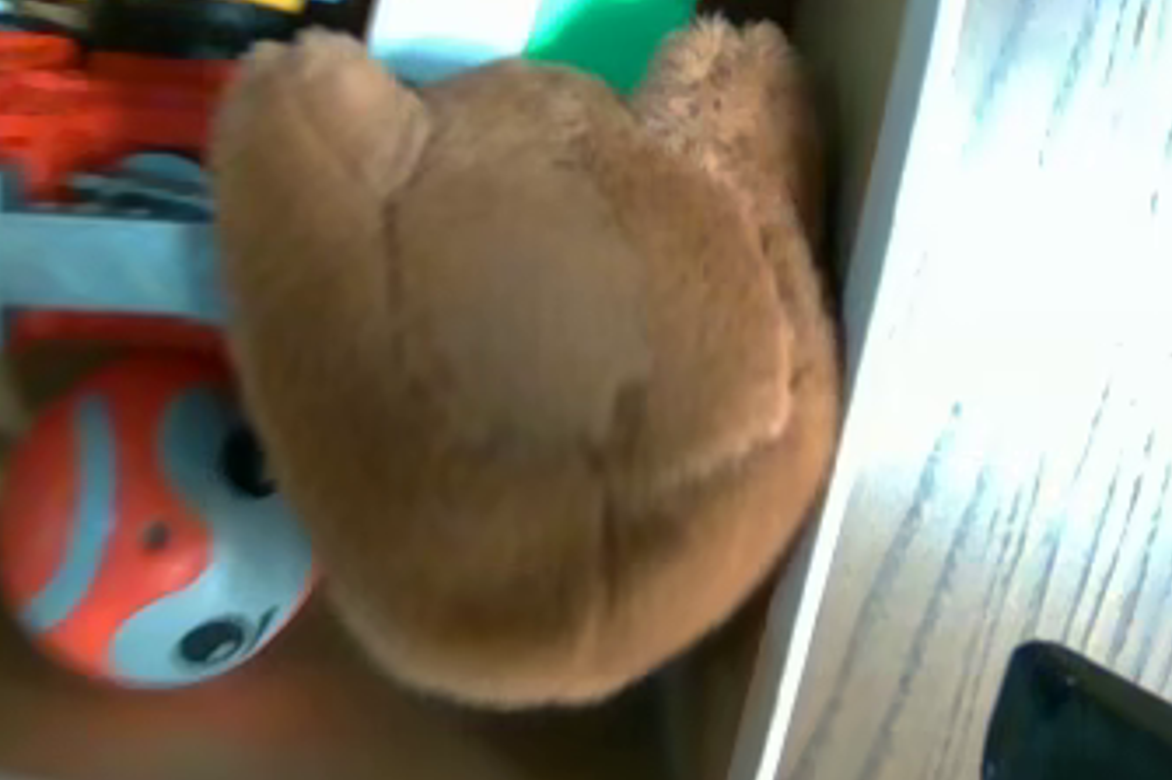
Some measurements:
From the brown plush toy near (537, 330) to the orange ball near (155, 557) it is 8.0cm.
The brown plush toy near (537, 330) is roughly 7.4cm across.
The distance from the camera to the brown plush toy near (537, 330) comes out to 13.7cm.
